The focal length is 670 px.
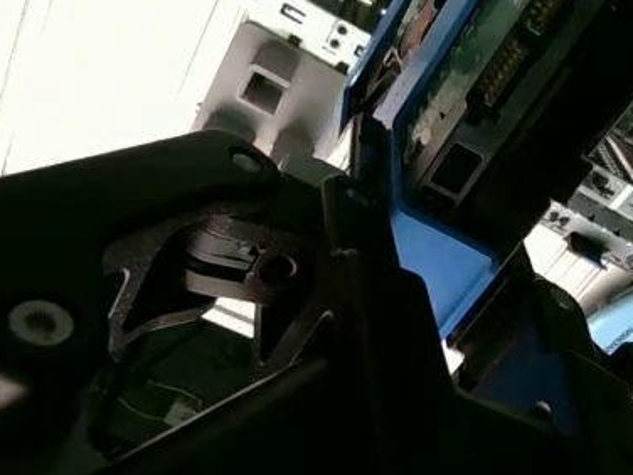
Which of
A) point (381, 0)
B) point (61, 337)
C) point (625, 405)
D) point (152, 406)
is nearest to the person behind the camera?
point (61, 337)

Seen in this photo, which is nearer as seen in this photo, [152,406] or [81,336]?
[81,336]

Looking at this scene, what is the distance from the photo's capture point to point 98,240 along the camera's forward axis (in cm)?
8.3

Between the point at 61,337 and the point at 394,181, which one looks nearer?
the point at 61,337

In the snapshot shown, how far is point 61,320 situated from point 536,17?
0.095 m

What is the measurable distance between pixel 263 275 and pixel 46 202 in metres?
0.038

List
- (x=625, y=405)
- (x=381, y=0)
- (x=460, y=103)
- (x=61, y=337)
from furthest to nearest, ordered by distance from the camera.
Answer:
1. (x=381, y=0)
2. (x=460, y=103)
3. (x=625, y=405)
4. (x=61, y=337)

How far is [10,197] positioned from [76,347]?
0.024 metres

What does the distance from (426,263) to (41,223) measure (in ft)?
0.248

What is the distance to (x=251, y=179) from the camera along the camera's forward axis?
0.107 m

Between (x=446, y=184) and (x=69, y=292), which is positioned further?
(x=446, y=184)

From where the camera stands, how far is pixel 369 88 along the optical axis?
21.2 centimetres

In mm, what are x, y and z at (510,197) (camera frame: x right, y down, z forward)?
(39, -8, 131)

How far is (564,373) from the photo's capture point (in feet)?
0.326

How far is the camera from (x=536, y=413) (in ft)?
0.336

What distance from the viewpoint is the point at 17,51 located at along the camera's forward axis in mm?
512

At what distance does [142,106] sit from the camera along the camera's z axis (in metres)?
0.526

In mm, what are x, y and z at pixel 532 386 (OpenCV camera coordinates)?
(36, 25, 107)

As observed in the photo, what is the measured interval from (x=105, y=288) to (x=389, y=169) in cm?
7.5

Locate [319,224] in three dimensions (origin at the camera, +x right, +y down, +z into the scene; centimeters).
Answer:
(0.1, -0.2, 11.4)

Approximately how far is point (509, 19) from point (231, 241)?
0.221 ft

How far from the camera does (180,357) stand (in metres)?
1.754

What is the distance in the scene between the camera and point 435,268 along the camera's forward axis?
5.27 inches
